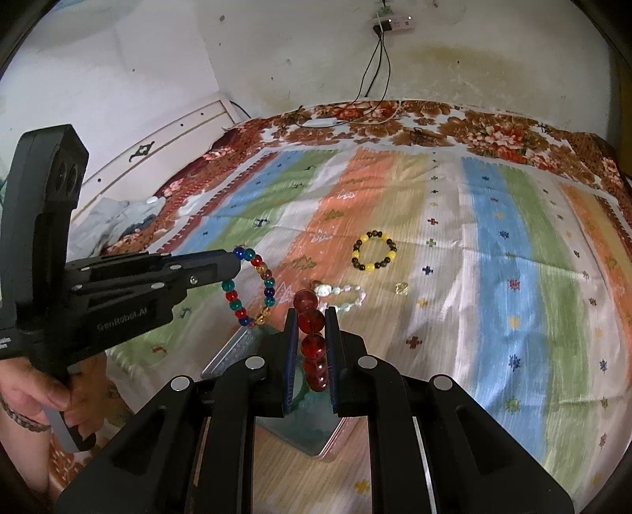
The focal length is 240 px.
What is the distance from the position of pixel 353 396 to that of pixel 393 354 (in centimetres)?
21.6

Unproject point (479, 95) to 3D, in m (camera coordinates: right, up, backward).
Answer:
(0.673, 0.672, -0.650)

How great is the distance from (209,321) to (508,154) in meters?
0.904

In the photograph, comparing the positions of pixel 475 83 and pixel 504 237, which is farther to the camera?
pixel 475 83

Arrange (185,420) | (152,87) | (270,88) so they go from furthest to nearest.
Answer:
1. (270,88)
2. (152,87)
3. (185,420)

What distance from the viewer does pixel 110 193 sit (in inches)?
27.15

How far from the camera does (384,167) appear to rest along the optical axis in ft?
1.885

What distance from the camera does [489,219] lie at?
366 mm

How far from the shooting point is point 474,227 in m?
0.358

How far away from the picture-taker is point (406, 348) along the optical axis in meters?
0.256

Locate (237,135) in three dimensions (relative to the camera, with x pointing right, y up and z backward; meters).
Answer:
(-0.377, 0.596, -1.026)

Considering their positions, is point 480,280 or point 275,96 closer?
point 480,280

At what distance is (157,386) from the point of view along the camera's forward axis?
0.256m

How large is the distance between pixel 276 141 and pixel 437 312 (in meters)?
0.889

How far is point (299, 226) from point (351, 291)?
0.191 meters

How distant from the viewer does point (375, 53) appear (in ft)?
2.357

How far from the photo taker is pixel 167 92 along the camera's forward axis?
81.8cm
